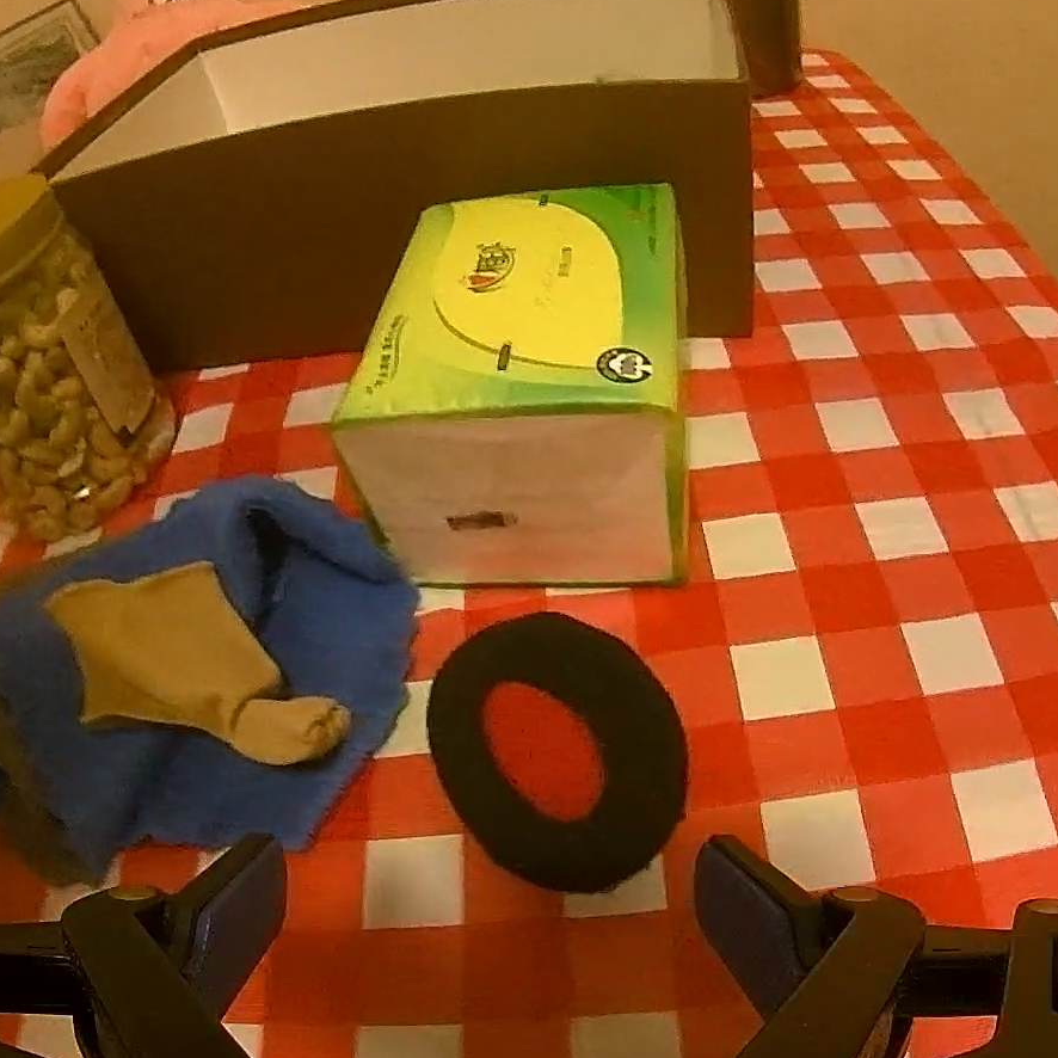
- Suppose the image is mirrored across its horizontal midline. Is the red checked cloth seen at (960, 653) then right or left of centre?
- right
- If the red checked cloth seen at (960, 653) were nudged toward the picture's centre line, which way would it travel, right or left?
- left
